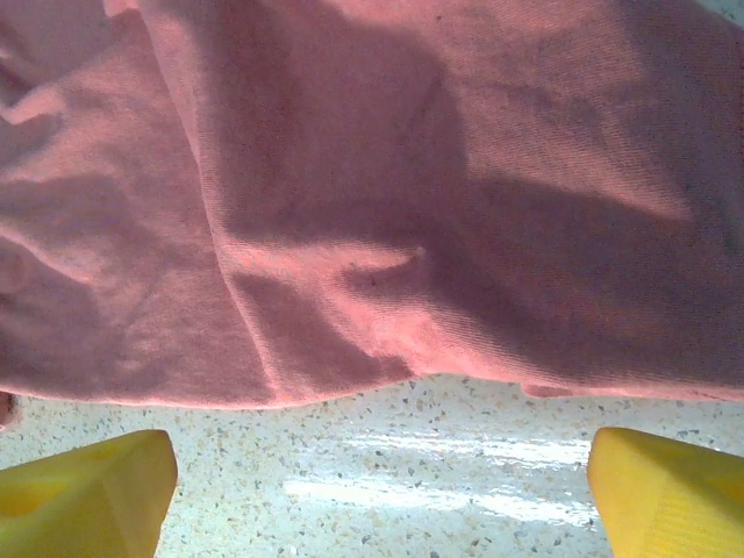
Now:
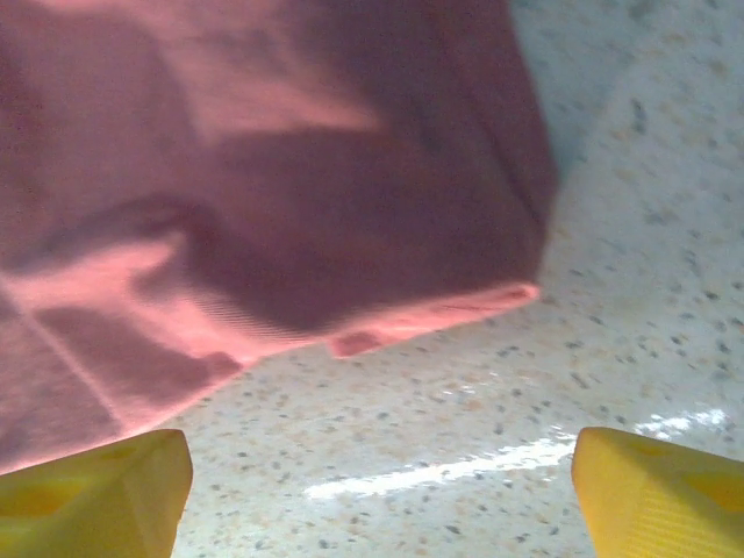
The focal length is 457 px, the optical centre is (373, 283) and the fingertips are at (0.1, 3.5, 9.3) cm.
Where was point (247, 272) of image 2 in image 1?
[489, 302]
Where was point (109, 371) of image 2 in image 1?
[284, 345]
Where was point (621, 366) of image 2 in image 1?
out of view
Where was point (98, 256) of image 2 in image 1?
[329, 245]
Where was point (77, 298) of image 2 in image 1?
[282, 272]
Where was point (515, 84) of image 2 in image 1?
out of view
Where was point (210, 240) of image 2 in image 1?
[451, 262]
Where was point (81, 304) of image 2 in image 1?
[281, 278]
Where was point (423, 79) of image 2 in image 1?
[731, 188]
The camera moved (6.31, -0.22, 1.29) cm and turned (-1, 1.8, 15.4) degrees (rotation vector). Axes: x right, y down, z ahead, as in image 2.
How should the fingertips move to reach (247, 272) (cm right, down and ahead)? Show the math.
Match in image 1: (489, 302)
Lens distortion: small
Without the rotation = (489, 302) rotated by (1, -1.8, -15.4) degrees = (474, 265)
Disparity in x = 474 - 247 = 227 px
Pixels from centre = 474 - 373 = 101 px
Depth = (focal length * move right - pixels from centre * move ahead) / disparity = (457 * 6.31 - 101 * 1.29) / 227 = (2883.67 - 130.29) / 227 = 2753.38 / 227 = 12.1 cm
Right of the camera = (x - centre x) * depth / focal length = (247 - 373) * 12.1 / 457 = -3.3 cm
Down from the camera = (y - centre y) * depth / focal length = (272 - 283) * 12.1 / 457 = -0.3 cm
From the fingertips = (right, down, depth) - fingertips = (-3.3, -0.3, 12.1) - (0.1, 3.5, 9.3) = (-3.4, -3.8, 2.8) cm
Would the fingertips close on that exact spot? no
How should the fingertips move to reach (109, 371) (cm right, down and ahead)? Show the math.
Match in image 1: (284, 345)
Lens distortion: small
Without the rotation = (284, 345) rotated by (1, -1.8, -15.4) degrees = (288, 361)
Disparity in x = 288 - 109 = 179 px
Pixels from centre = 288 - 373 = -85 px
Depth = (focal length * move right - pixels from centre * move ahead) / disparity = (457 * 6.31 - (-85) * 1.29) / 179 = (2883.67 - (-109.65)) / 179 = 2993.32 / 179 = 16.7 cm
Right of the camera ≈ -9.8 cm
Down from the camera ≈ 3.2 cm
From the fingertips = (right, down, depth) - fingertips = (-9.8, 3.2, 16.7) - (0.1, 3.5, 9.3) = (-9.9, -0.3, 7.4) cm
Would the fingertips close on that exact spot? no
